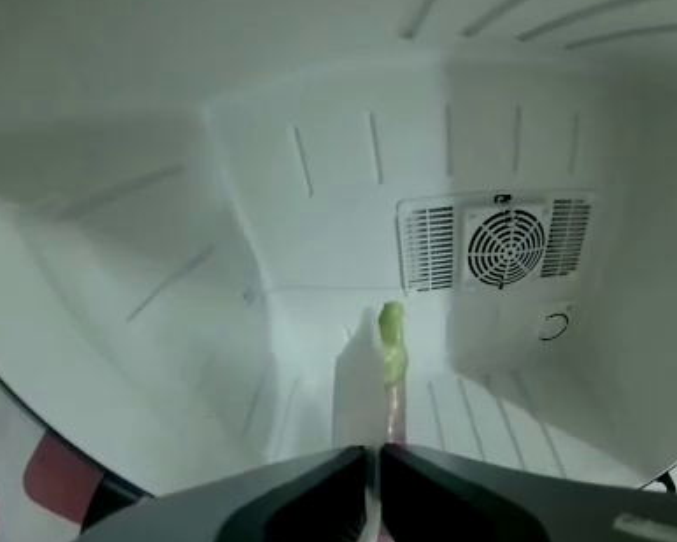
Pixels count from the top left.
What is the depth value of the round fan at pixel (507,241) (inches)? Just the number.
9.1
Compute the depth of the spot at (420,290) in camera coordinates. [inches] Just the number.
10.6
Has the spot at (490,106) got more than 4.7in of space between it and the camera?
Yes
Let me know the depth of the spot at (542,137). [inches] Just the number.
7.2
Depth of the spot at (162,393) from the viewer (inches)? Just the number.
4.9
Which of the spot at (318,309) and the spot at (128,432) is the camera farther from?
spot at (318,309)
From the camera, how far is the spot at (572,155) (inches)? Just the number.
7.2
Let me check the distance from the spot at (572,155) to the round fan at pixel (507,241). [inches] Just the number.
4.0
